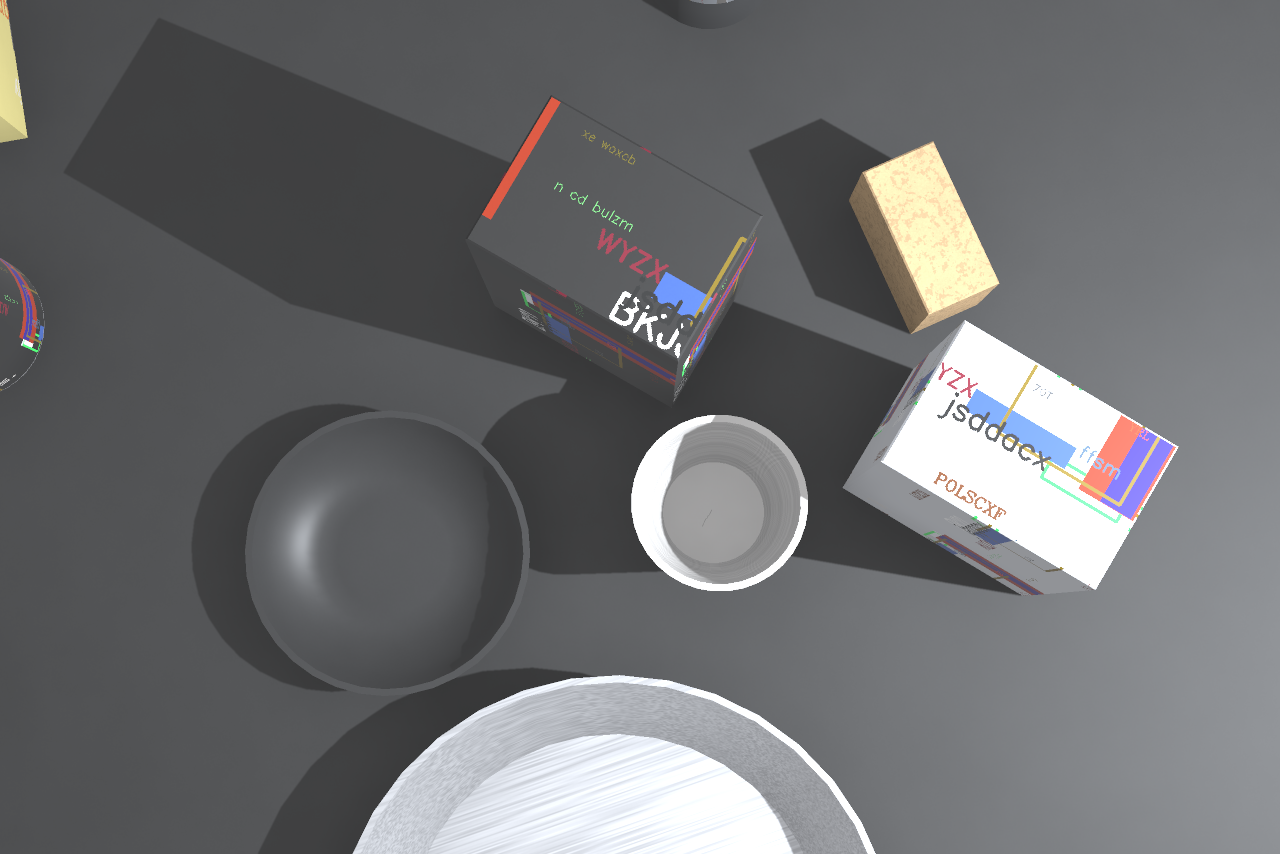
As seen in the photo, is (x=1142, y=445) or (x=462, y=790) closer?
(x=1142, y=445)

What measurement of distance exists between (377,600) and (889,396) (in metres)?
0.249

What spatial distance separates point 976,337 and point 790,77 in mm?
219

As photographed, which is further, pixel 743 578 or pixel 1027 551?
pixel 743 578

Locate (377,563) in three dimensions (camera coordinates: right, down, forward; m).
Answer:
(-0.118, 0.061, 0.959)

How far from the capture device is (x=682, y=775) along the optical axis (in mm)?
950

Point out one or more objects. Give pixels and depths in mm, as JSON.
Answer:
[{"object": "box", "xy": [612, 250], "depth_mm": 805}]

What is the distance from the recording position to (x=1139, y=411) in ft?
3.179

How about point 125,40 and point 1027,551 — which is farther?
point 125,40

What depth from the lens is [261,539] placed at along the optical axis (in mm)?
942

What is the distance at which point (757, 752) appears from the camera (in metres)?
0.928

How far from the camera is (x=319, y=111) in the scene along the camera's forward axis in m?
0.982

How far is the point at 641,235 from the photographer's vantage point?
80.6 cm

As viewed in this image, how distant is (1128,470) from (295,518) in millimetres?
370

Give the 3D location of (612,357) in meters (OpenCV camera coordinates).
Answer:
(-0.012, -0.030, 0.908)

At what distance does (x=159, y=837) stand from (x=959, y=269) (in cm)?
43.3

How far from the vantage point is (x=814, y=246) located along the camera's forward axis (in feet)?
3.203

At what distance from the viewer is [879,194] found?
91.5 centimetres
